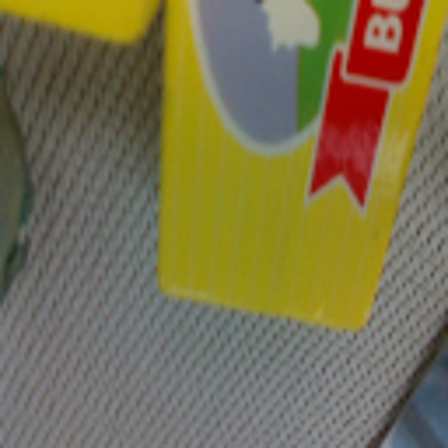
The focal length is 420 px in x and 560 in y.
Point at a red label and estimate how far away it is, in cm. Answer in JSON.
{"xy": [386, 33], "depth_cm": 4.9}
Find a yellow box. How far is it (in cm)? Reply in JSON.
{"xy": [292, 127], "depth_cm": 5.2}
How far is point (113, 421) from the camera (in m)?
0.09
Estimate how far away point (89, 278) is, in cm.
7.8
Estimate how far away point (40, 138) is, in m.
0.07
